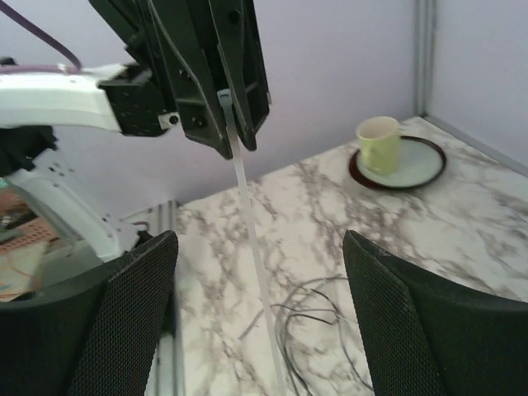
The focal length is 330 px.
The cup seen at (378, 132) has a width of 8.1 cm.
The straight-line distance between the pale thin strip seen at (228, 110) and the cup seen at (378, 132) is 58.0 cm.
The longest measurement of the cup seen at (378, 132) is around 11.9 cm.
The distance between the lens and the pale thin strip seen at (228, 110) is 16.6 cm.
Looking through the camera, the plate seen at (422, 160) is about 69.3 cm away.
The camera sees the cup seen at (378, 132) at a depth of 67.9 cm.
